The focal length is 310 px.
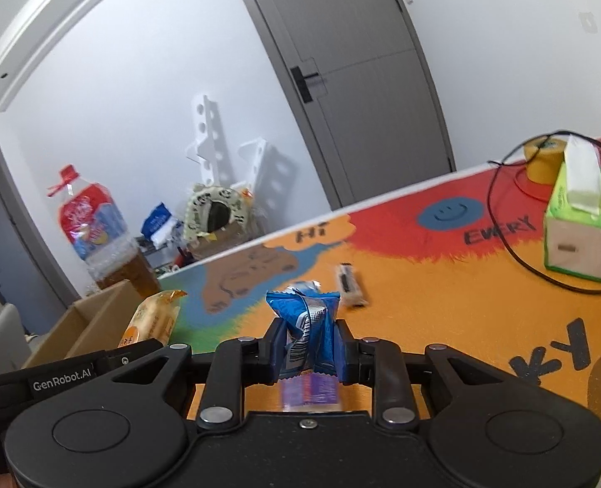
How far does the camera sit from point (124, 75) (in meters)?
1.623

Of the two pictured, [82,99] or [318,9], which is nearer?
[318,9]

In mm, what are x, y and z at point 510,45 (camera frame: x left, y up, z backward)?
(-702, 680, -705)

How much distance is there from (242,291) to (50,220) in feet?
9.136

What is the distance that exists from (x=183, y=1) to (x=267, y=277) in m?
1.987

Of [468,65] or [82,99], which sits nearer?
[468,65]

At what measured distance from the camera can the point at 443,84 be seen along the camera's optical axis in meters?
1.453

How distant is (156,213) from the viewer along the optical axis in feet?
6.594

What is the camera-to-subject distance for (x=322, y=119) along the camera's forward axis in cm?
176.3

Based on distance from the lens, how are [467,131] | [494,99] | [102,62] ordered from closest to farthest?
[494,99] → [467,131] → [102,62]

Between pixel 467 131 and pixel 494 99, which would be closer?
pixel 494 99

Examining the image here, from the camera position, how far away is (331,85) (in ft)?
5.451

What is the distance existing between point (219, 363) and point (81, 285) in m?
3.106

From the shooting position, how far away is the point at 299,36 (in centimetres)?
152.9

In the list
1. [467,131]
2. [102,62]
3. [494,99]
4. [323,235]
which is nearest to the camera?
[323,235]

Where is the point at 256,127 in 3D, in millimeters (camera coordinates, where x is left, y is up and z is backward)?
(271, 714, -1799)

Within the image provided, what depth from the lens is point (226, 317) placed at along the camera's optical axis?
1.259ft

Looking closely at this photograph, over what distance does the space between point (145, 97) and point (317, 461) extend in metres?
2.197

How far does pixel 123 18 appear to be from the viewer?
4.673ft

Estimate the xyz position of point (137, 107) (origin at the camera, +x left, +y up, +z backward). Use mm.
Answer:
(1091, 921, -1732)

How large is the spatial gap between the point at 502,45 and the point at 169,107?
6.044 ft

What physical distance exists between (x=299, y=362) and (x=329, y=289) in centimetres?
23.4

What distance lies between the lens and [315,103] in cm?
171.6
